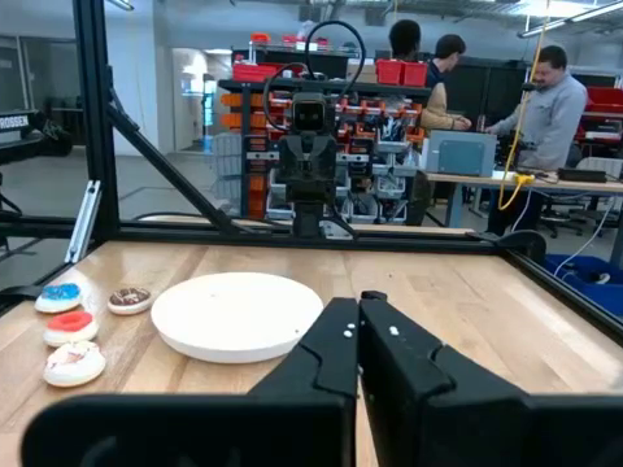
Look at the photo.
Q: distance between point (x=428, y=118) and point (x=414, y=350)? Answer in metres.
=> 2.346 m
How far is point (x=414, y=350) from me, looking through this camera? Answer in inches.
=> 2.8 in
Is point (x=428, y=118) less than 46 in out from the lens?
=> no
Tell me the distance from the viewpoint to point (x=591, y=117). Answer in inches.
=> 118.3 in
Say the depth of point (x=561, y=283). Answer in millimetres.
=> 628 mm
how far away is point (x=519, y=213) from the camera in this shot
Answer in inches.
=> 92.6 in
